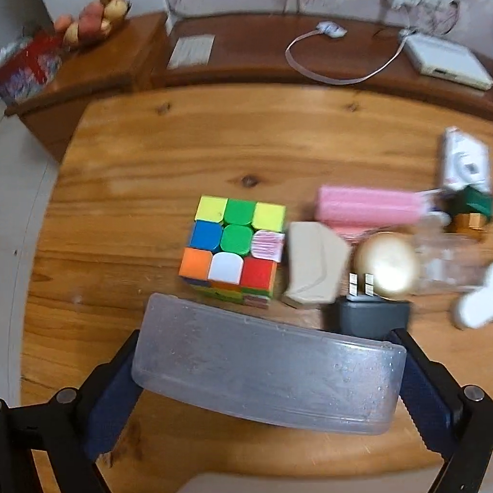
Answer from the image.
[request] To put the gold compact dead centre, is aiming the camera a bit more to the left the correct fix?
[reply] no
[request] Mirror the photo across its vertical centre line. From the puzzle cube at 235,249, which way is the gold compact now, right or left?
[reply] left
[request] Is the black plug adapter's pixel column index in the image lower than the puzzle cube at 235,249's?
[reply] no
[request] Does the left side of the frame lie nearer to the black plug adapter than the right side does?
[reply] no
